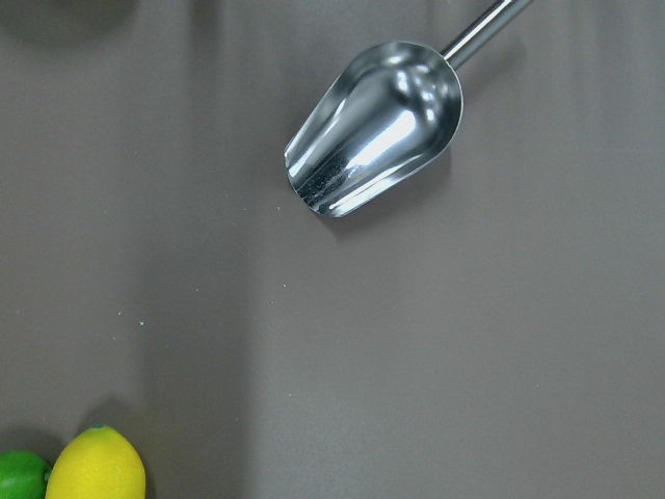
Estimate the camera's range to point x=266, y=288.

38.9 centimetres

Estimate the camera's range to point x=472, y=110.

39.8 centimetres

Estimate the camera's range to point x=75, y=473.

32.8 centimetres

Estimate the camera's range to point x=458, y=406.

38.6 centimetres

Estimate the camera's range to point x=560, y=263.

39.4 centimetres

